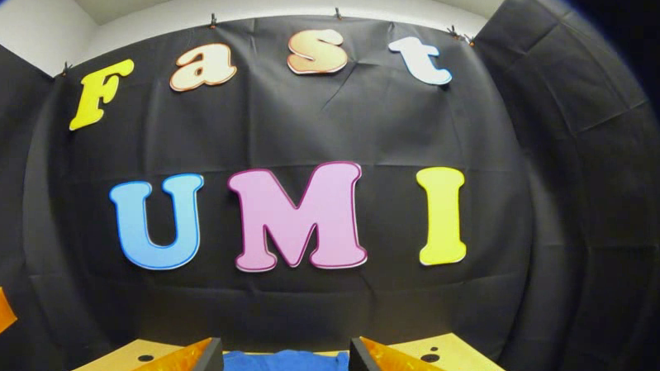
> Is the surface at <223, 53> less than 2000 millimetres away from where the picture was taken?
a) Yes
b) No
a
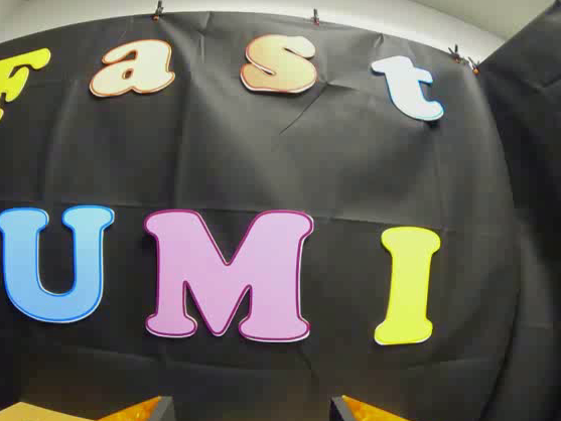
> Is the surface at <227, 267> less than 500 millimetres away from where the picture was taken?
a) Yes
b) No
b
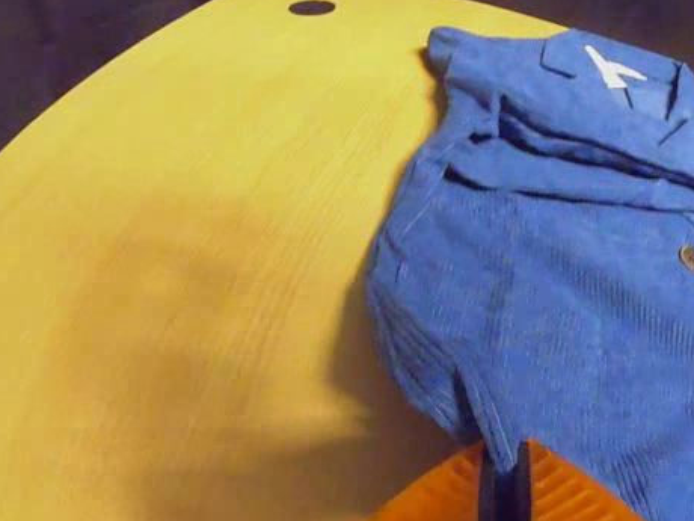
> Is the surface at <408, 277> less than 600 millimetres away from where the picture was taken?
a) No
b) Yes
b
